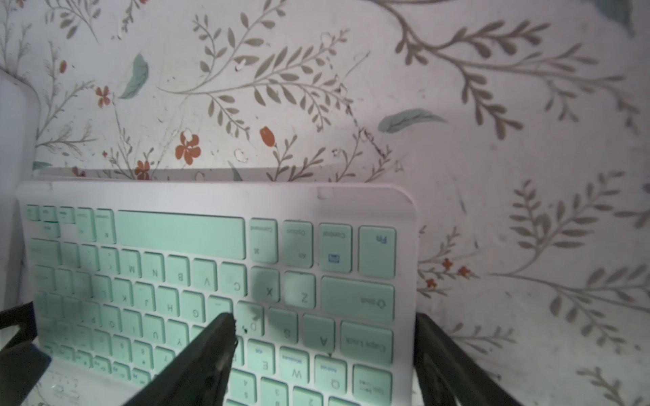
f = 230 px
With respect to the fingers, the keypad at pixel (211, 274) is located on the left.
